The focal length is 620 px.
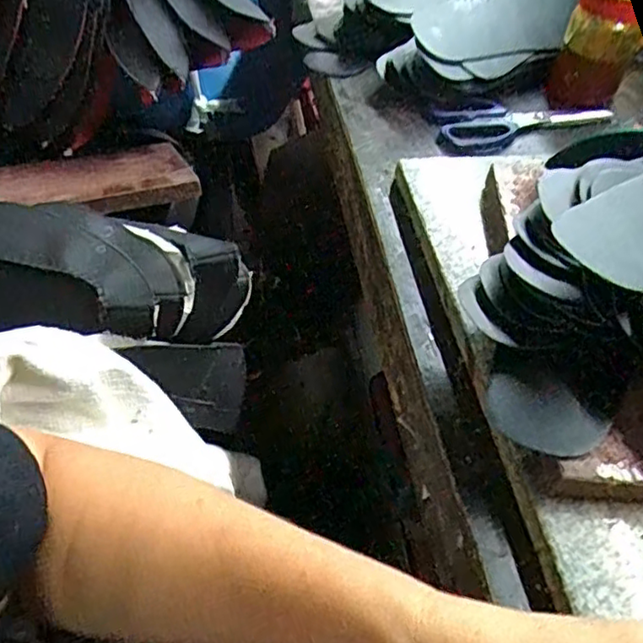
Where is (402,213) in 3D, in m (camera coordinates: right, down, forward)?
(0.067, -0.088, 0.511)

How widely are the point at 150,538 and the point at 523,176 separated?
383 mm

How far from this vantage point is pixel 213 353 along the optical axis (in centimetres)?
54.4

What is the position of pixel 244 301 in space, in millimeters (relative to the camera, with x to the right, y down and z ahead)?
(-76, -19, 613)

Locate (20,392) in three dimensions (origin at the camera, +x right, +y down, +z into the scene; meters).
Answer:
(-0.211, 0.050, 0.438)

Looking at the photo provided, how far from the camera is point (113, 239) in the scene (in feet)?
1.815

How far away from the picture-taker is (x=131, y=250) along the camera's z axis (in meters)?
0.550

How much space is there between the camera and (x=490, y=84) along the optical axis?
2.014 feet

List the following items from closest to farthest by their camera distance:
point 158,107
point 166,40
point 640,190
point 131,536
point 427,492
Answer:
point 131,536
point 640,190
point 427,492
point 166,40
point 158,107

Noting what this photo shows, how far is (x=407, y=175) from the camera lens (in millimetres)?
516

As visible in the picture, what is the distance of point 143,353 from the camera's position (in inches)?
19.66

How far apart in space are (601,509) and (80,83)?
0.767 m

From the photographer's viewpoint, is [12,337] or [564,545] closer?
[564,545]

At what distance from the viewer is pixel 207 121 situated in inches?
37.41

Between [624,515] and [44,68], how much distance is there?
85.3 cm

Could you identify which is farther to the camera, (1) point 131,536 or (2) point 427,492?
(2) point 427,492

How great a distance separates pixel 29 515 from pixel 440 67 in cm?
52.4

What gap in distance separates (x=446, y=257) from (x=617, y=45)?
34.8cm

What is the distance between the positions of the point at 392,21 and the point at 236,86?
316 millimetres

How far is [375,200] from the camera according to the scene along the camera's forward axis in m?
0.539

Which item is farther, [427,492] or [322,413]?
[322,413]

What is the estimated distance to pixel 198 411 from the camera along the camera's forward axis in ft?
1.790

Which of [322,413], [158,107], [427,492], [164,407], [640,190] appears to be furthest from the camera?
[158,107]
